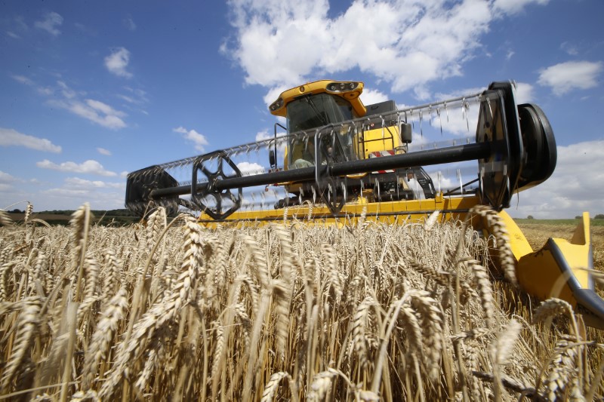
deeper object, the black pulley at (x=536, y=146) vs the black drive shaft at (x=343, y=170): The black drive shaft.
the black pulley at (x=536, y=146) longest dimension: 0.77 m.
